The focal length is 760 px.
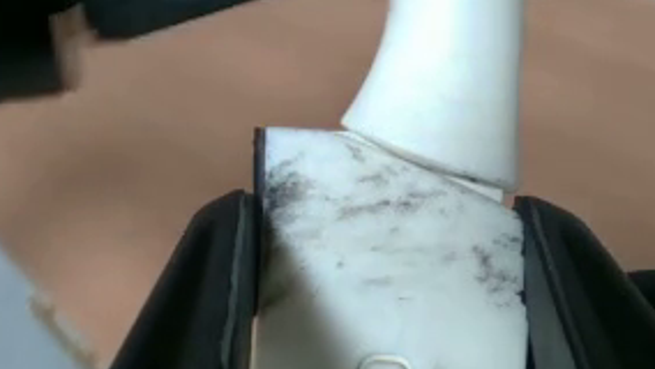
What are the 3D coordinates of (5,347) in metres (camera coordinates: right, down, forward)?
(-0.517, 0.262, 1.193)

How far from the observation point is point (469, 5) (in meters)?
0.133

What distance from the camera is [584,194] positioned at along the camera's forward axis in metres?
0.598

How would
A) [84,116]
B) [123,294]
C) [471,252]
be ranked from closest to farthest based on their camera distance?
[471,252] < [123,294] < [84,116]

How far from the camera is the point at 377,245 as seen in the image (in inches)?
4.98

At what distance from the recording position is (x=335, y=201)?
12.8 cm

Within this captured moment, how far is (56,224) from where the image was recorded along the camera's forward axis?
0.698m

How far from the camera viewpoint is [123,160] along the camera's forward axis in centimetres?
75.0

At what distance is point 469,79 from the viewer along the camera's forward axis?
13.2cm

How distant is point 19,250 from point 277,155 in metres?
0.616

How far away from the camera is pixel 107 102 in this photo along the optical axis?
829mm

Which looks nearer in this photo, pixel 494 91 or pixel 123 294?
pixel 494 91

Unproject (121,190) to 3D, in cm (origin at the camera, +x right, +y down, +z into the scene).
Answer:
(-19.6, 0.6, 71.5)

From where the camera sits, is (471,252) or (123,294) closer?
(471,252)

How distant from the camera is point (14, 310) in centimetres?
118.2

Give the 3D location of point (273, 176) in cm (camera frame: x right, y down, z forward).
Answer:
(-0.9, -0.1, 13.0)

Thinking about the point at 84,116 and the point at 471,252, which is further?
the point at 84,116

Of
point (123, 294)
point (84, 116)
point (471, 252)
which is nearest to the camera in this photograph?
point (471, 252)

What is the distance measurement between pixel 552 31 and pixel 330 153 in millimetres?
679

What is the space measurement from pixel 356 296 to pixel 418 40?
0.151 ft

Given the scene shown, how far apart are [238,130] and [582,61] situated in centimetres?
33.4
